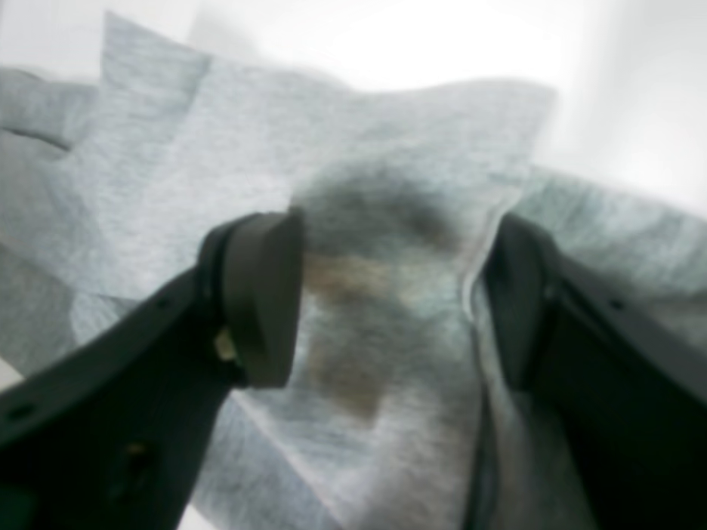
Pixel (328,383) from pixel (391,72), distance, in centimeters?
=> The vector from pixel (328,383) to pixel (391,72) has a length of 9.6 centimeters.
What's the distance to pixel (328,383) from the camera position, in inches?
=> Pixel (328,383) sits 4.6 inches from the camera.
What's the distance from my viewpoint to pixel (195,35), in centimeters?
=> Pixel (195,35) has a depth from the camera of 17.5 centimeters.
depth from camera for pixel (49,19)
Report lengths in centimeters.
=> Measured from the camera, pixel (49,19) is 23.0 centimeters away.
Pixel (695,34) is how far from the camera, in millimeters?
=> In camera coordinates, pixel (695,34) has a depth of 90 millimeters.
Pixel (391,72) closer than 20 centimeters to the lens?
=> yes
